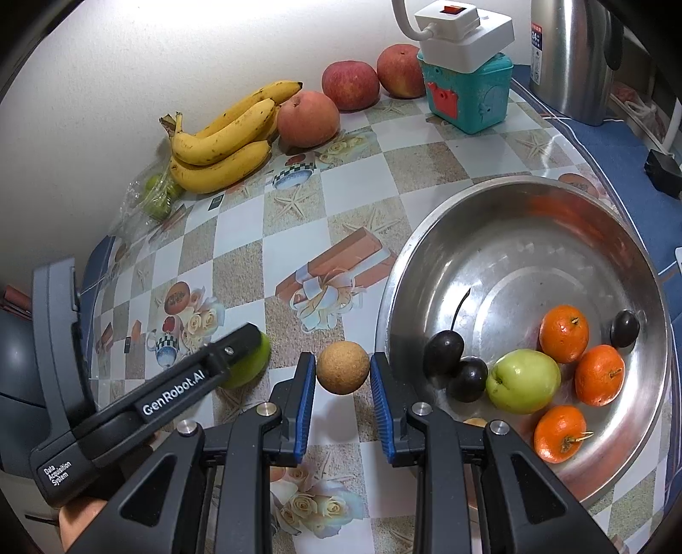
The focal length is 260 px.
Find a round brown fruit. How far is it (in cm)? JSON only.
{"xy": [342, 367], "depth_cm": 11.6}
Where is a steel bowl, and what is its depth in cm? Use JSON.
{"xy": [512, 239], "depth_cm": 16.4}
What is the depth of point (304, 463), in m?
0.163
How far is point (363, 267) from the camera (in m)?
0.199
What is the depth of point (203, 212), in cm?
29.9
